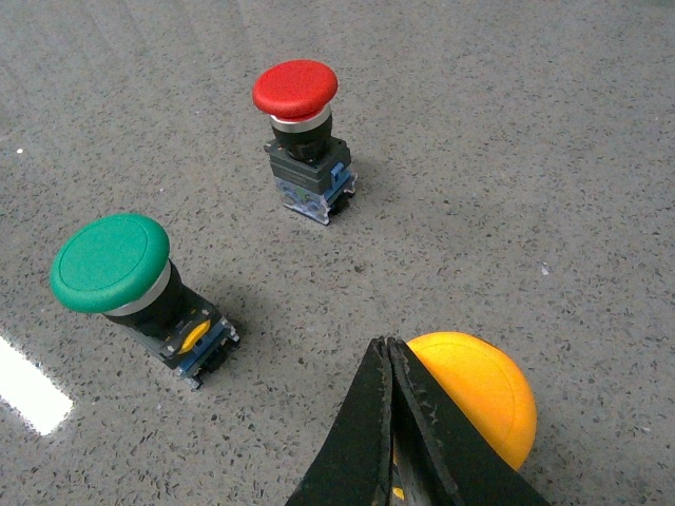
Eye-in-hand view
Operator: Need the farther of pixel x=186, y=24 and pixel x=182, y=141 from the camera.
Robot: pixel x=186, y=24
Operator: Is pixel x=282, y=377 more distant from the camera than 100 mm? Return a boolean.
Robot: true
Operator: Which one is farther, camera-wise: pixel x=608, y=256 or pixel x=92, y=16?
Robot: pixel x=92, y=16
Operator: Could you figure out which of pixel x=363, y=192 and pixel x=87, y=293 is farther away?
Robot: pixel x=363, y=192
